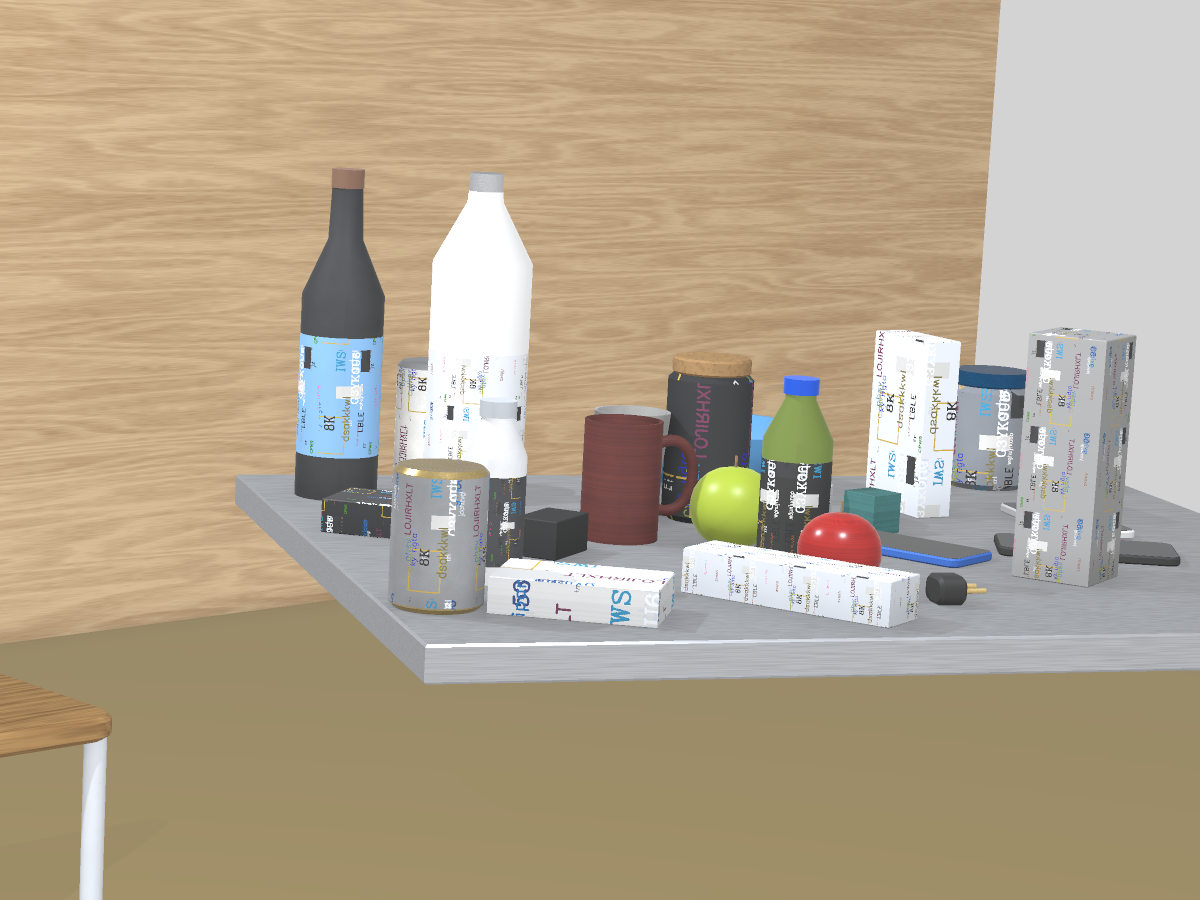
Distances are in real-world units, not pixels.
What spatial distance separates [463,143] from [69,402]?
115.4 centimetres

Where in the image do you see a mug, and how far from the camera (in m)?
(628, 477), 2.671 m

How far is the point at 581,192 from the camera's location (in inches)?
280.11

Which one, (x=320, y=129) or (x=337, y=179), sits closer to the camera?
(x=337, y=179)

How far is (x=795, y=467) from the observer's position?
8.333 ft

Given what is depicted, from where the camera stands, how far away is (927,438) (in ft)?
9.473

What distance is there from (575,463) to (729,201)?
2.529ft

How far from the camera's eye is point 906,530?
2.829m

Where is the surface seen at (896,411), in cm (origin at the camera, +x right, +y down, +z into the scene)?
(28.0, -3.6, 292.1)

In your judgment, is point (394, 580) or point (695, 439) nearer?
point (394, 580)

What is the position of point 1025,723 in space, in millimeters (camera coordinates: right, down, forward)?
(820, 527, 5953)

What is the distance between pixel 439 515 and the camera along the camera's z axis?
7.656 ft

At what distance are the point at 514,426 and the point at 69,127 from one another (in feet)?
12.507

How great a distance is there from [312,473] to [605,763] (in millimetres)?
2724

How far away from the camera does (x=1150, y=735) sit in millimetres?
5909

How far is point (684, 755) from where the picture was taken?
5566mm

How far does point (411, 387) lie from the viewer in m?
2.871

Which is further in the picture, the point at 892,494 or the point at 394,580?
the point at 892,494
